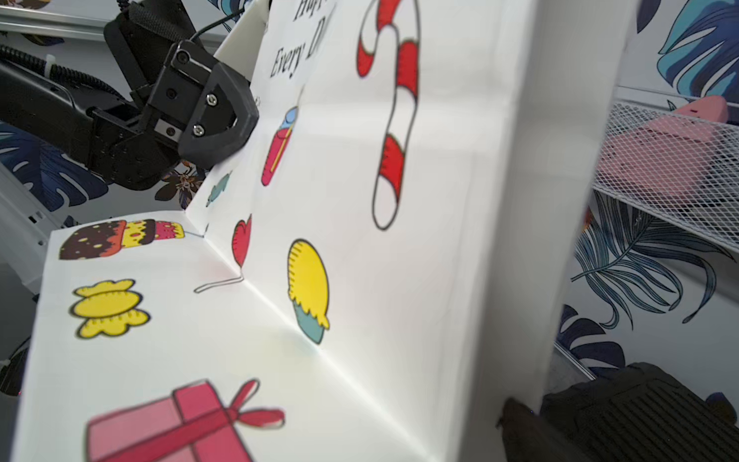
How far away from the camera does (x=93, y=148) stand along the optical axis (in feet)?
0.968

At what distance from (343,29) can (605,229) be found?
663 millimetres

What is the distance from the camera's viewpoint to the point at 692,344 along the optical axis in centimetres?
54.7

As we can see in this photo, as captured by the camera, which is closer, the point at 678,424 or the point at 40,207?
the point at 40,207

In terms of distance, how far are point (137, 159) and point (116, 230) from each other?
14.4cm

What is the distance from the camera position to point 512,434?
0.291ft

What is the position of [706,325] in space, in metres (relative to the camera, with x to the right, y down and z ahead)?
(0.493, 0.130, 0.533)

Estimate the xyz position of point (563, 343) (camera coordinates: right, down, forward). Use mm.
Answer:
(389, 214, 710)

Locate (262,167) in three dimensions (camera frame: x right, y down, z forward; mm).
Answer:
(-57, -31, 171)

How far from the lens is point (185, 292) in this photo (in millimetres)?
134

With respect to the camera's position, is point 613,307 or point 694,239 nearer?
point 694,239

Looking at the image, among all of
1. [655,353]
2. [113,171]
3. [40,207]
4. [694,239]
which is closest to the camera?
[113,171]

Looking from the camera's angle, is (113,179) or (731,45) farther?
(731,45)

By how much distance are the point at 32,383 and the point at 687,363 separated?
29.95 inches

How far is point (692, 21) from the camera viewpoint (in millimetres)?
496

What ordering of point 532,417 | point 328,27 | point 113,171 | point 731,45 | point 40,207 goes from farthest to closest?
1. point 731,45
2. point 40,207
3. point 113,171
4. point 328,27
5. point 532,417

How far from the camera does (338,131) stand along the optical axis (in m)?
0.117

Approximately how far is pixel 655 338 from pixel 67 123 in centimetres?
83.8

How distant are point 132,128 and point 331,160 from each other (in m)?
0.281

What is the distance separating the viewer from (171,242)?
188mm

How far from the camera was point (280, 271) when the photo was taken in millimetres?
134

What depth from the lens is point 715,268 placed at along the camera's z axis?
1.701 feet

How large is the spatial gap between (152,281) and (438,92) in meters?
0.136
